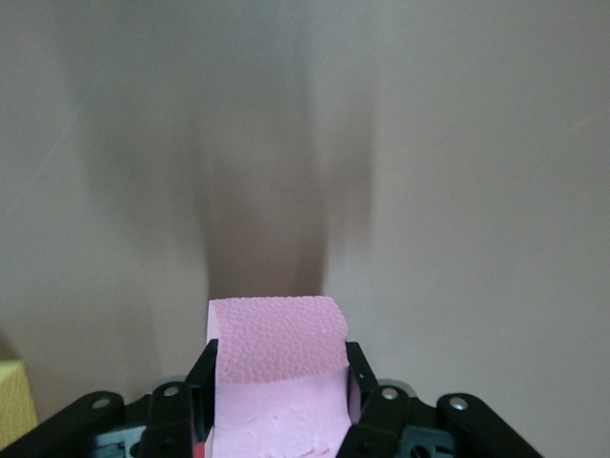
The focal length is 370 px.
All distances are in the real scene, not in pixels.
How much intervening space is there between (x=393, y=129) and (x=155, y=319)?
0.16 metres

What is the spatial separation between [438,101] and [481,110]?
0.02m

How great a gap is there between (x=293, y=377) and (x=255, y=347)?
2.0cm

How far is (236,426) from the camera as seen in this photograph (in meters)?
0.12

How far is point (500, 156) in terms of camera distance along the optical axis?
18.9cm

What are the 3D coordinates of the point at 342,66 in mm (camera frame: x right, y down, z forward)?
(16, -79, 174)

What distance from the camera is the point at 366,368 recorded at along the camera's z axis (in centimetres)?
13.4

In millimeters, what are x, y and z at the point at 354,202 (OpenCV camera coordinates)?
(24, -16, 191)

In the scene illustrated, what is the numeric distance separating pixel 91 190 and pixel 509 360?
0.828 feet

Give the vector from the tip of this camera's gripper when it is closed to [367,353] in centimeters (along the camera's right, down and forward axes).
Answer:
(4.5, 0.8, 5.0)

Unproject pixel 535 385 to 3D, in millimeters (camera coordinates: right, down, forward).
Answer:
(141, 95, 228)

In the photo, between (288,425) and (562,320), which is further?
(562,320)

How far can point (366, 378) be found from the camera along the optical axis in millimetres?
126

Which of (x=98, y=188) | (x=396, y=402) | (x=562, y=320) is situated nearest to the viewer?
(x=396, y=402)

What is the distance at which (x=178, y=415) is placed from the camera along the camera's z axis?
98 mm

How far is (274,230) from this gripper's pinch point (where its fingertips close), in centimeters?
7.0

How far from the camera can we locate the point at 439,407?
0.11 meters

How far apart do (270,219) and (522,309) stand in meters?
0.15

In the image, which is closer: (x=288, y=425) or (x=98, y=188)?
(x=288, y=425)

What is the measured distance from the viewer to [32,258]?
189 mm

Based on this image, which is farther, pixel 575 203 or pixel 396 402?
pixel 575 203

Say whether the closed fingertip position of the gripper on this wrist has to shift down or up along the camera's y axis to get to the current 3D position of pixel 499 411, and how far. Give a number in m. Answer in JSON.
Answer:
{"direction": "down", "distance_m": 0.050}

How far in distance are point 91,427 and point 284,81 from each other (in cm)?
15.2

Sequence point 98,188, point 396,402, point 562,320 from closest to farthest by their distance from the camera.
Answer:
point 396,402 < point 98,188 < point 562,320

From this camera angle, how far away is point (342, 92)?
0.580 feet

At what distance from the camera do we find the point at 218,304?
16.3 centimetres

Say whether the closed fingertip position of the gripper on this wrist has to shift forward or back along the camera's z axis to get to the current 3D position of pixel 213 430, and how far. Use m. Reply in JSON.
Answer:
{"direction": "back", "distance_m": 0.038}
